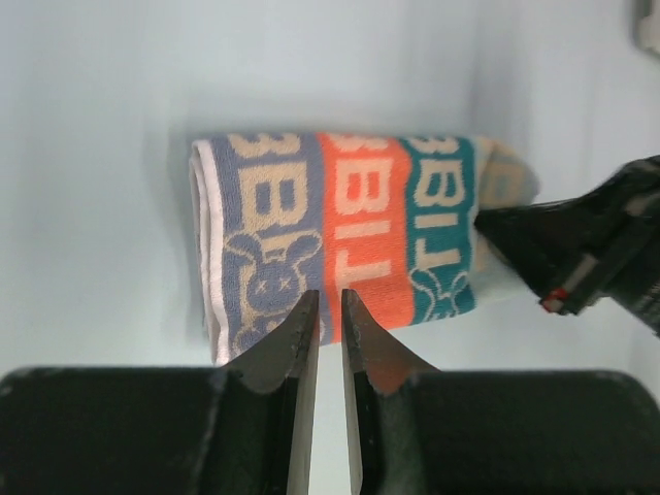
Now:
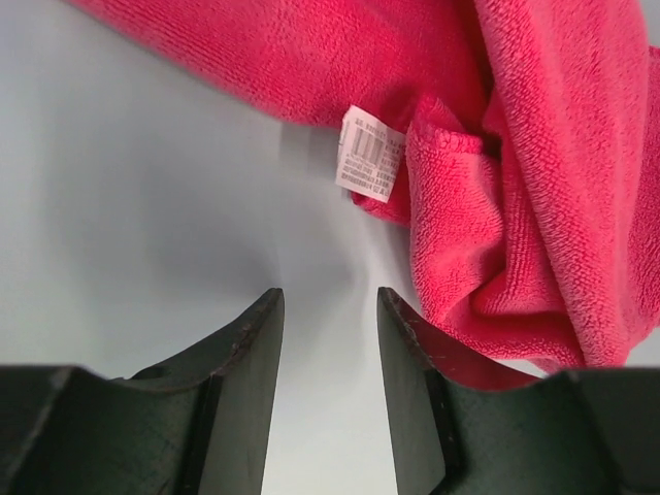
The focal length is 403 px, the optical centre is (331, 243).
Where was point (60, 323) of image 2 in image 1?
[174, 342]
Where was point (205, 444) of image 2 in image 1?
on the gripper
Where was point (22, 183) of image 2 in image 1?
[160, 266]
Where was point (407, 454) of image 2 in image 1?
on the gripper
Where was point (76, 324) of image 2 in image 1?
[183, 342]
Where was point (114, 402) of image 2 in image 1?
on the gripper
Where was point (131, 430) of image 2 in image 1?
on the gripper
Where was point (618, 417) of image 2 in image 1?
on the gripper
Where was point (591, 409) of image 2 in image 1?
on the gripper
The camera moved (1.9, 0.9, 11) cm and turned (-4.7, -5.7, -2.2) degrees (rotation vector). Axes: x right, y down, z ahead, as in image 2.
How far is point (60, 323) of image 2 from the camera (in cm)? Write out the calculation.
In image 1: (174, 342)
Lens distortion: small
Corrected for the turn = (174, 342) rotated by (4.7, 5.7, 2.2) degrees = (218, 300)
Parallax in x = 218 - 60 = 158 px
Pixels from centre = 218 - 331 = -113 px
Depth = (focal length * move right - pixels from centre * move ahead) / parallax = (403 * 1.9 - (-113) * 11) / 158 = (765.7 - (-1243)) / 158 = 2008.7 / 158 = 12.7 cm
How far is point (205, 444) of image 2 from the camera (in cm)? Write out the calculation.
In image 1: it moves with the camera, so can't triangulate
Estimated depth: about 6.2 cm
